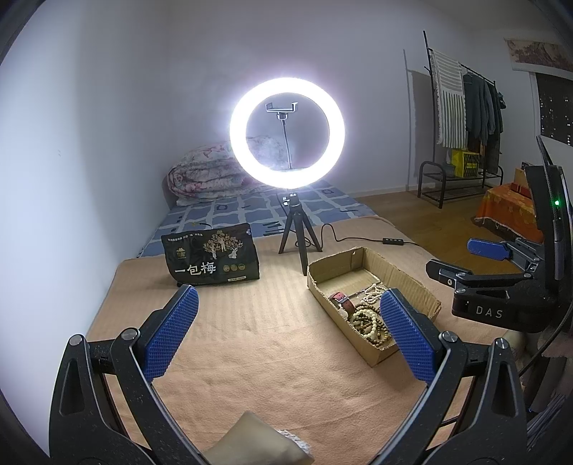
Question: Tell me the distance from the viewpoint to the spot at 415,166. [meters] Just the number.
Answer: 2.047

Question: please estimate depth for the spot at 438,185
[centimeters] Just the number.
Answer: 214.7

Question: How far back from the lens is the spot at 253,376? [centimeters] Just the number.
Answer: 30.1

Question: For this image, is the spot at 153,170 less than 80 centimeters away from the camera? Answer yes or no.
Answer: No.

